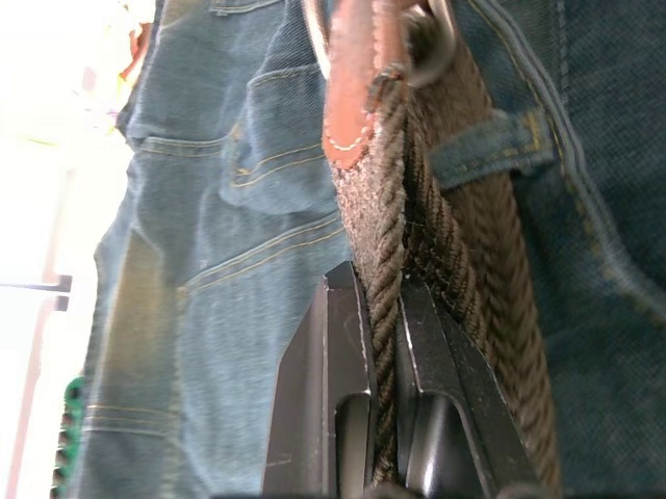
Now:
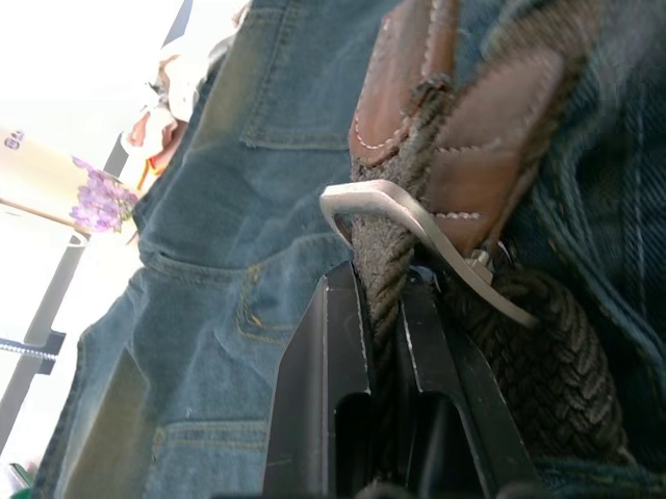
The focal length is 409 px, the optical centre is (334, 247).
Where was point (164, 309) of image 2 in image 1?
[165, 186]
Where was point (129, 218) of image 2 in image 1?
[114, 130]
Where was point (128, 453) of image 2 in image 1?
[156, 314]
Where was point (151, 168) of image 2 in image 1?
[124, 82]
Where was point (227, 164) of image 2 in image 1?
[201, 38]
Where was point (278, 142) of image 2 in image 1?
[248, 5]
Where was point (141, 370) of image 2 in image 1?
[153, 245]
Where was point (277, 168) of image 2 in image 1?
[251, 30]
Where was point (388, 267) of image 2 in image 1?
moved
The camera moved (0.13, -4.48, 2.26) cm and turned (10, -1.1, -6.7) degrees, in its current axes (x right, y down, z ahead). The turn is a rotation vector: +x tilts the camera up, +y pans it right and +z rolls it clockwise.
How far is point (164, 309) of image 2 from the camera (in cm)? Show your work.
Same point in image 1: (165, 186)
Lens distortion: small
With the camera's turn undone = (165, 186) rotated by (-10, 1.1, 6.7) degrees = (180, 239)
Shift in y = 239 − 309 = -70 px
Pixels from centre = 239 − 247 = -8 px
Depth = (focal length × move down − pixels from centre × move ahead) / shift = (409 × (-4.48) − (-8) × 2.26) / (-70) = (-1832.32 − (-18.08)) / (-70) = -1814.24 / (-70) = 25.9 cm
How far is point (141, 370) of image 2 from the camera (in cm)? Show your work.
Same point in image 1: (153, 245)
Lens distortion: small
With the camera's turn undone = (153, 245) rotated by (-10, 1.1, 6.7) degrees = (158, 296)
Shift in y = 296 − 370 = -74 px
Pixels from centre = 296 − 247 = 49 px
Depth = (focal length × move down − pixels from centre × move ahead) / shift = (409 × (-4.48) − 49 × 2.26) / (-74) = (-1832.32 − 110.74) / (-74) = -1943.06 / (-74) = 26.3 cm
